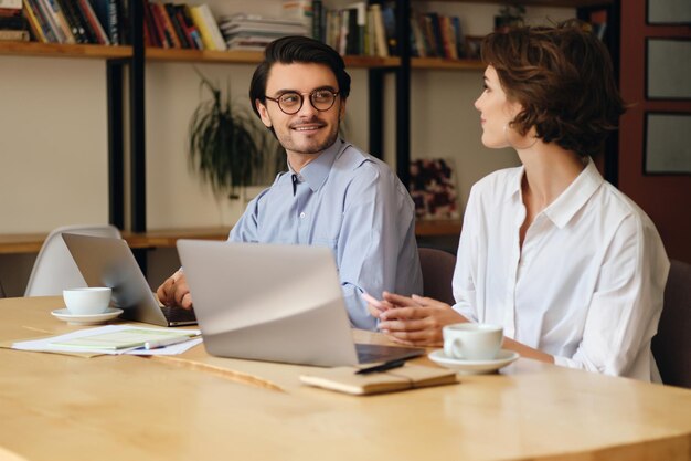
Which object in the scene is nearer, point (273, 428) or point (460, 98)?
point (273, 428)

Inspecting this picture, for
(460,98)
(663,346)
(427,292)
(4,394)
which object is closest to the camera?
(4,394)

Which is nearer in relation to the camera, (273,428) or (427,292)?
(273,428)

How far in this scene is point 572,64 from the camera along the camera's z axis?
2.19 metres

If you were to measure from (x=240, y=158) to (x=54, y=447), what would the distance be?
11.8ft

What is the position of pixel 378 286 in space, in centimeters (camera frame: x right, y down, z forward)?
(7, 13, 255)

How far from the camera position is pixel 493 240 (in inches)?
92.4

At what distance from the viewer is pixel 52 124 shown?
466 centimetres

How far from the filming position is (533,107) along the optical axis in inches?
86.9

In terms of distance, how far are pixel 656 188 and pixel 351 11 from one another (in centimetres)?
195

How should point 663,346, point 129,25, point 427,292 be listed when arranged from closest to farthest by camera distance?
point 663,346 < point 427,292 < point 129,25

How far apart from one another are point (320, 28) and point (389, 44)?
33 centimetres

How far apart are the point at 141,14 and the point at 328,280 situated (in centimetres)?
305

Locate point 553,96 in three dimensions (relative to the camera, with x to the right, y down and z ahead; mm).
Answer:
(412, -264, 2203)

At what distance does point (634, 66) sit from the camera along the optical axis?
5711mm

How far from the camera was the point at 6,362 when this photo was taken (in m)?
1.91

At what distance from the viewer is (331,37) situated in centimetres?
496

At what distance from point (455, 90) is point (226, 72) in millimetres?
1213

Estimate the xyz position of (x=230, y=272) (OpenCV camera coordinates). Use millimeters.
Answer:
(-185, 67, 1791)

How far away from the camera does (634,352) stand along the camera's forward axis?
6.52 ft

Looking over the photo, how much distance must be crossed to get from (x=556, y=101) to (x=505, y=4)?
3.48 m

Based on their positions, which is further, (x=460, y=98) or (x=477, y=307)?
(x=460, y=98)

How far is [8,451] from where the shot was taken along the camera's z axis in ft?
4.34
